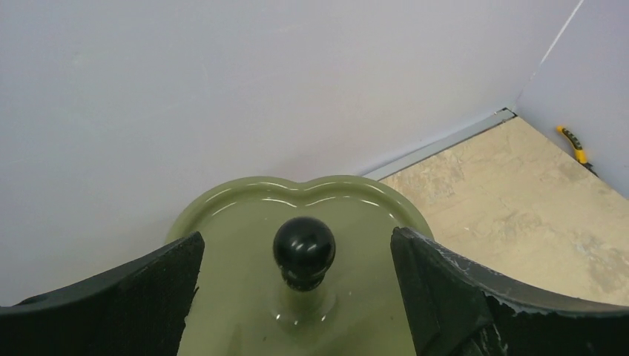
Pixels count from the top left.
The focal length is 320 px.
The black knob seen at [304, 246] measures three centimetres across.
